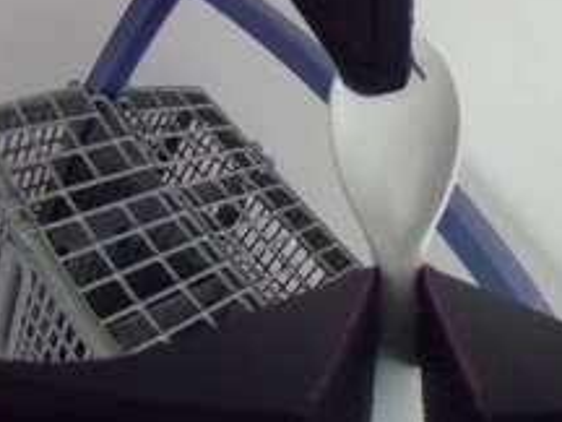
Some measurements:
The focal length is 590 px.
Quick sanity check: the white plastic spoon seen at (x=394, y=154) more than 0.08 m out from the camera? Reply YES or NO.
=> YES
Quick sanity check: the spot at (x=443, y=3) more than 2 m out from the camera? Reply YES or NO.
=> NO
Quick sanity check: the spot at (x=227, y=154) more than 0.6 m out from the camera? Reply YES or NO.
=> NO
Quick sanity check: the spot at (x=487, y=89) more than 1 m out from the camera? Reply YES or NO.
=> NO
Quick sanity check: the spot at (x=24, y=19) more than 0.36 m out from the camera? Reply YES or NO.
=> YES
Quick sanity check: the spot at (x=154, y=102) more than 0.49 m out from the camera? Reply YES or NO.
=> NO
